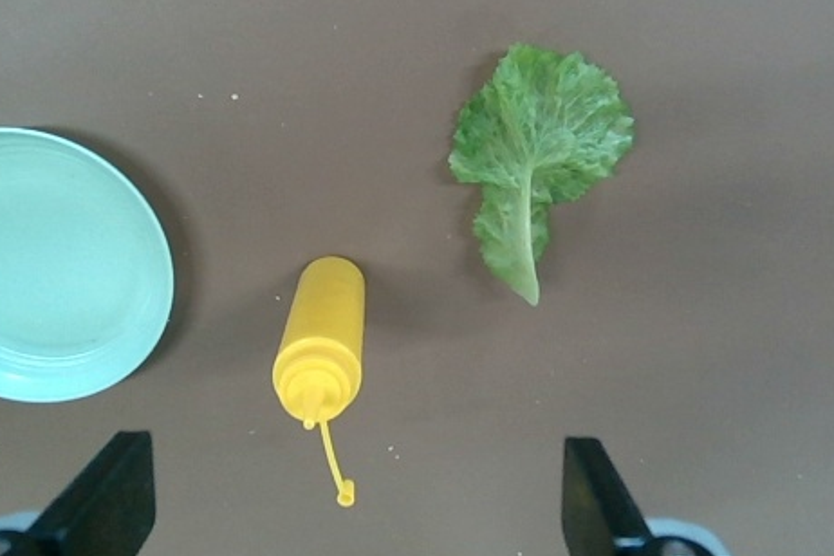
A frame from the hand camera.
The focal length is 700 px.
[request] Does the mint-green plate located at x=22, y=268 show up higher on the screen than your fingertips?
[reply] yes
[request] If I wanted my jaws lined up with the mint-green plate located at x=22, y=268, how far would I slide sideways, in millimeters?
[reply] left by 259
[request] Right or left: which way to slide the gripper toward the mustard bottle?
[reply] left
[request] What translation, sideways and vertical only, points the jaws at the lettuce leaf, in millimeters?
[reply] right by 105 / up by 71
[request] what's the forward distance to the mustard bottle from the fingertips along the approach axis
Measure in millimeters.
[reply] 195
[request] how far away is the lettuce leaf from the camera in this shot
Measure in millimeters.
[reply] 465
